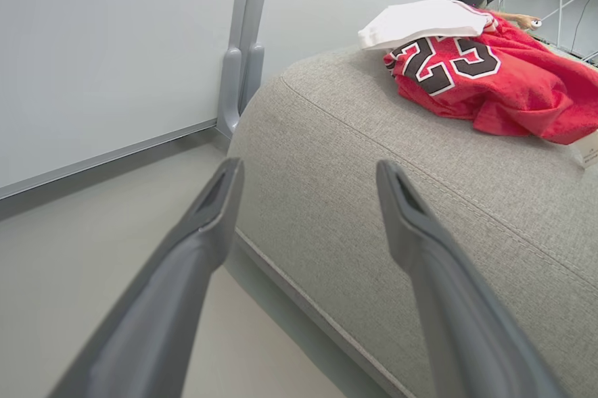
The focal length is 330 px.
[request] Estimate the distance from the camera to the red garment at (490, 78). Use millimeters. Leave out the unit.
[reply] 292
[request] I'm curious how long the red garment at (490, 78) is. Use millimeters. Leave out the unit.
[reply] 185
